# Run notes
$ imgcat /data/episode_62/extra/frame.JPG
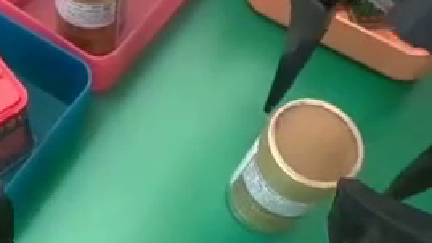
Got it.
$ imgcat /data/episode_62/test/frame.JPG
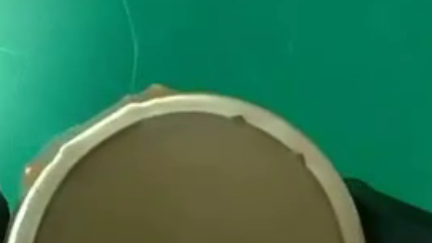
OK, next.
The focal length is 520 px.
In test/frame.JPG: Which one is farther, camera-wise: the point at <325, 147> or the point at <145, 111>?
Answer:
The point at <325, 147>
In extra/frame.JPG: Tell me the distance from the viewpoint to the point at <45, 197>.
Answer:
39.0cm
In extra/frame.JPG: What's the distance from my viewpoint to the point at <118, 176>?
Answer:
41.0cm
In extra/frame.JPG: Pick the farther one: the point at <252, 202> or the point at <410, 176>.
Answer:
The point at <252, 202>
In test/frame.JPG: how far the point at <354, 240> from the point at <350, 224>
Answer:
0.3cm
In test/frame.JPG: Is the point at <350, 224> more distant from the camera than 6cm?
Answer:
Yes
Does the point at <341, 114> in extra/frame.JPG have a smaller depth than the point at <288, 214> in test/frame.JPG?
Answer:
No
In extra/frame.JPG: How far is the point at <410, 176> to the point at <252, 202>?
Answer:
11.9cm
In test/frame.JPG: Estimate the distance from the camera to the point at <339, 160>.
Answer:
22.0cm
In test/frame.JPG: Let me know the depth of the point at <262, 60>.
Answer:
21.0cm
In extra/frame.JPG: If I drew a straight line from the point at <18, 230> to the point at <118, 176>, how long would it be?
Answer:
8.8cm
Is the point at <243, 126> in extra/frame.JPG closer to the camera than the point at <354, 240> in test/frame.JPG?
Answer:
No
